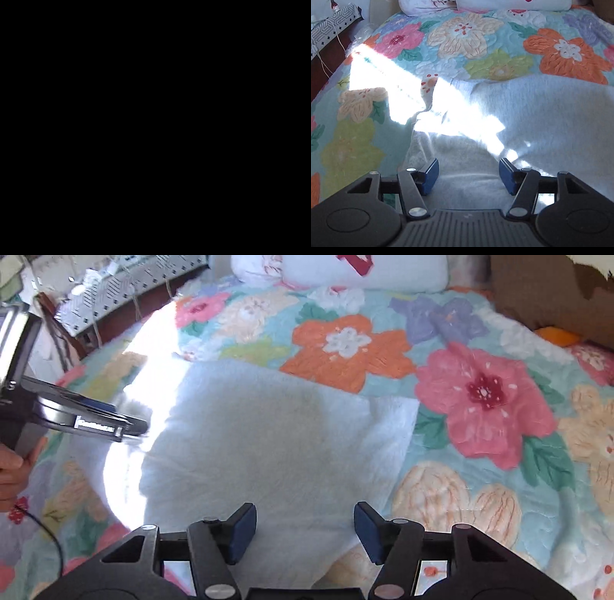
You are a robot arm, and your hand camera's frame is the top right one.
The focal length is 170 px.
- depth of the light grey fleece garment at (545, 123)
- ~7.3in
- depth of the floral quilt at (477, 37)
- ~12.6in
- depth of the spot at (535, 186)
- ~3.1in
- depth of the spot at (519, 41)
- ~11.3in
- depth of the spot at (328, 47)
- ~26.5in
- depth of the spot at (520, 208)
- ~2.4in
